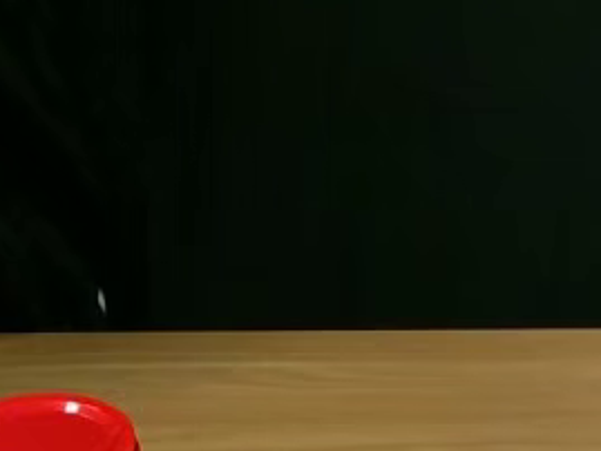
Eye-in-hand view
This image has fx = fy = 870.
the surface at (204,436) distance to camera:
19.5 inches
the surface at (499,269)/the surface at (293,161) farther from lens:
the surface at (499,269)
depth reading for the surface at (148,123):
28.8 inches
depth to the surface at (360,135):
33.3 inches
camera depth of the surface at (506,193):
36.8 inches
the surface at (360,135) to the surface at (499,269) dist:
9.0 inches
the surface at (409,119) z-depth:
34.1 inches
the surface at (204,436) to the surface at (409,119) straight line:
18.0 inches
